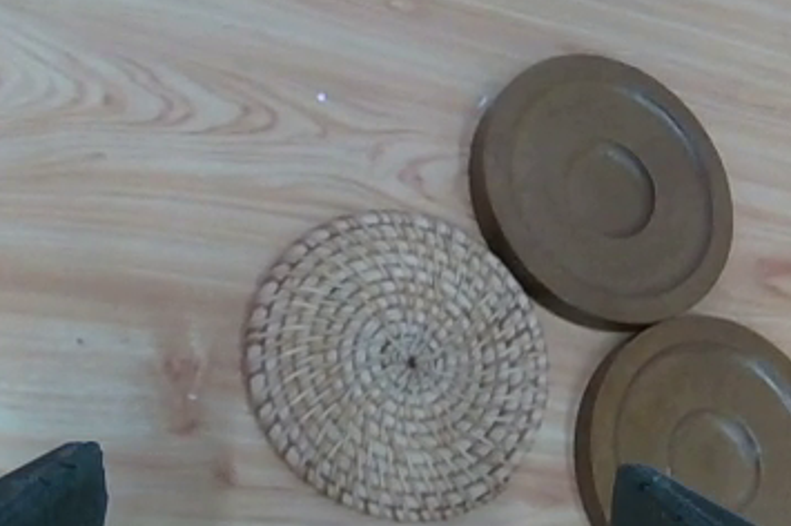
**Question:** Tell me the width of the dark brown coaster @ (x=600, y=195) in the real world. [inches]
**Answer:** ~4.2 inches

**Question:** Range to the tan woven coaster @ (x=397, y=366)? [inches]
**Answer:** ~11.7 inches

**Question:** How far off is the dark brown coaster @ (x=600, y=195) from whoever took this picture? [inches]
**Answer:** ~13.0 inches

